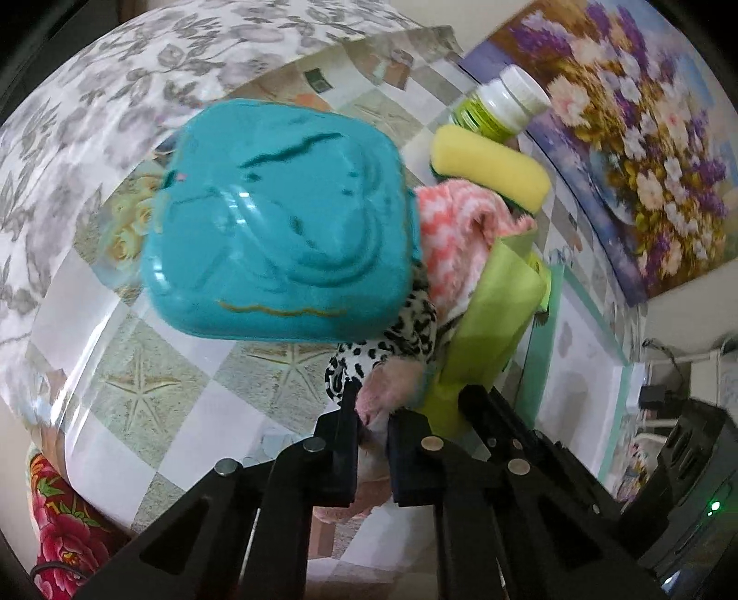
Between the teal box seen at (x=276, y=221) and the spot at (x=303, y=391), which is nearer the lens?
the teal box seen at (x=276, y=221)
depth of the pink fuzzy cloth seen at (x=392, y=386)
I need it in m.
0.094 metres
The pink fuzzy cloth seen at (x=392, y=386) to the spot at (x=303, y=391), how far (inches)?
2.9 inches
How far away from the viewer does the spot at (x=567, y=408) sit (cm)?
25.4 centimetres
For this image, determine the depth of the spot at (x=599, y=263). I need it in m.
0.348 metres
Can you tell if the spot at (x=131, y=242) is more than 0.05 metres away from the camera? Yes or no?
yes
